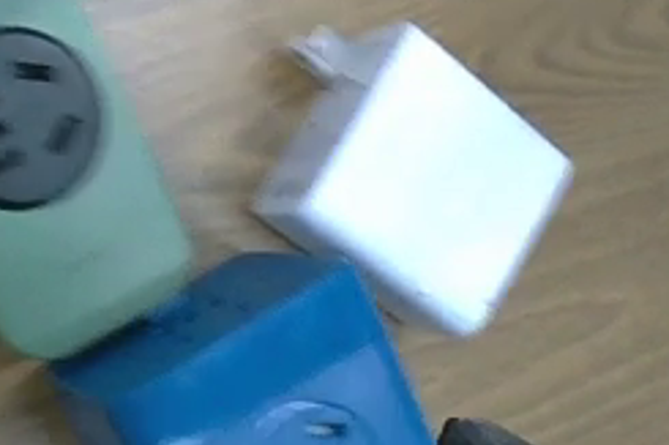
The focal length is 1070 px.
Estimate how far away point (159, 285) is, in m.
0.23
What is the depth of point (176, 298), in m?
0.24
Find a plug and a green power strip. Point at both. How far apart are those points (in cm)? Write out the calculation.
Plug: at (413, 178), depth ≈ 24.6 cm
Green power strip: at (66, 268), depth ≈ 22.2 cm
Offset in the image plane ≈ 8.0 cm
Depth offset = 24.6 - 22.2 = 2.4 cm
Total distance = √(offset in the image plane² + depth offset²) = √(8.0² + 2.4²) = 8.4 cm
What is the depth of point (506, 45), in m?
0.29
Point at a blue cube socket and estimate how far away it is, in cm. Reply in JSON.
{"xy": [249, 424], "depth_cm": 20.5}
